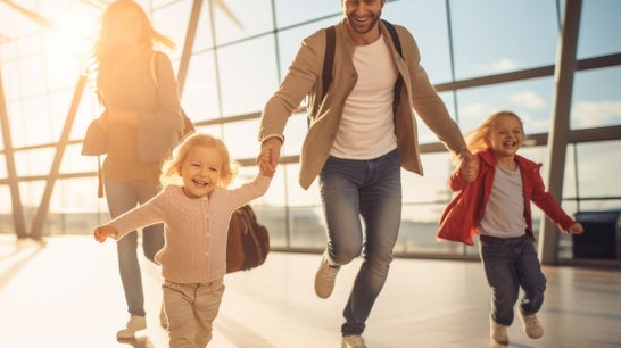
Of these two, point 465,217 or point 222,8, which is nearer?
point 465,217

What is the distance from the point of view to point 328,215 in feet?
9.46

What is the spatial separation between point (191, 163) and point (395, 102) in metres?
1.12

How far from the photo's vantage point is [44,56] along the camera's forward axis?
16.7 m

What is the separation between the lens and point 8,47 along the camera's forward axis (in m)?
17.7

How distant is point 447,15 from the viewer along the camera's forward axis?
9300 mm

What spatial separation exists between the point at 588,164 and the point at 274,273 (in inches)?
166

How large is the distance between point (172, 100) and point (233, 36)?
29.3ft

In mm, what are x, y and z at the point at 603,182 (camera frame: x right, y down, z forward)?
(3722, 112, 8208)

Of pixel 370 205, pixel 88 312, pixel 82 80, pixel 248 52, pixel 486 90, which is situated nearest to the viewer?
pixel 370 205

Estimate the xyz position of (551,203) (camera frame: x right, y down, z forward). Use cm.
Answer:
(126, 15, 336)

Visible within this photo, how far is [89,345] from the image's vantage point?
3324 mm

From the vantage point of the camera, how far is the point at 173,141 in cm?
352

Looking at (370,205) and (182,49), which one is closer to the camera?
(370,205)

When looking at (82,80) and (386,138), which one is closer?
(386,138)

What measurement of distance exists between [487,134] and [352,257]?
109 cm

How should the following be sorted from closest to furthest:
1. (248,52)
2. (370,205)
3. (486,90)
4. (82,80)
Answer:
1. (370,205)
2. (486,90)
3. (248,52)
4. (82,80)

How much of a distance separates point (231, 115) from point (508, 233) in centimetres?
927

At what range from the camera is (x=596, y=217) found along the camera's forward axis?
26.3 feet

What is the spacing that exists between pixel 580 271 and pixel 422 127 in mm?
3430

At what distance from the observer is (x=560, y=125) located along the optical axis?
789cm

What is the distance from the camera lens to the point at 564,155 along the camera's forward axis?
793 centimetres

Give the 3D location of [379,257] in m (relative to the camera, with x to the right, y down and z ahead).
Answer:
(0.32, 0.39, 2.93)
